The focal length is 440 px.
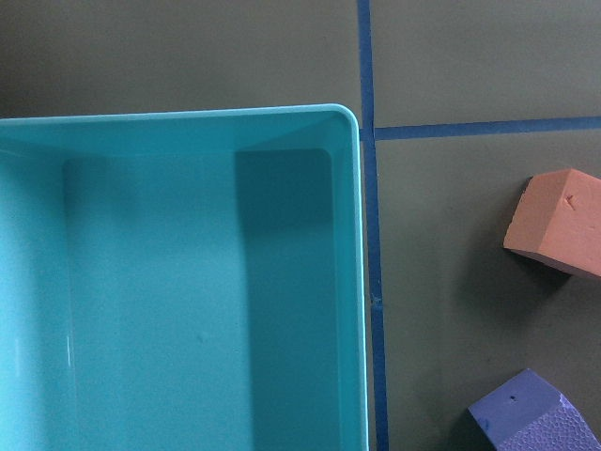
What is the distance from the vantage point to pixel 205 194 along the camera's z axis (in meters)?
0.357

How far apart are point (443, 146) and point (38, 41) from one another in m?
0.342

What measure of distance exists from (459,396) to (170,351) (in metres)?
0.242

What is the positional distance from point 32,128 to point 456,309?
0.331 metres

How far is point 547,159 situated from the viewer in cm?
34.9

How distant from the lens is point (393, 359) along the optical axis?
360 millimetres

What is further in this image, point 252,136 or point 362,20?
point 362,20

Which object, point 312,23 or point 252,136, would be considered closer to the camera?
point 252,136

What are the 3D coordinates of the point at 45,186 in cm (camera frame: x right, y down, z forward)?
(-20.2, -3.3, 34.5)

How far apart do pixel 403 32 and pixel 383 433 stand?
32.7 centimetres

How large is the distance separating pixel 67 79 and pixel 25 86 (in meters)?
0.036

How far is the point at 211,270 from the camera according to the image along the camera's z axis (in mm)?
359

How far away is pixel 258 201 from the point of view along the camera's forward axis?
0.356 m

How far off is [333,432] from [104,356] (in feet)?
0.661

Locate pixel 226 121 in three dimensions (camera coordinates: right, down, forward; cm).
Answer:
(-4.6, -6.5, 26.8)

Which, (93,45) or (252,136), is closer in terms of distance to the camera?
(252,136)

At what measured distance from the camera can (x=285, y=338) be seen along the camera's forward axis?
360 millimetres

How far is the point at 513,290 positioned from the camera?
0.354 meters

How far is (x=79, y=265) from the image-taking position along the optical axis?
362mm

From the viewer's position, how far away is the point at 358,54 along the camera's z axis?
35.0 centimetres

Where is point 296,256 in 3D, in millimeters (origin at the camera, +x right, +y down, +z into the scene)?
(-4, 24, 357)
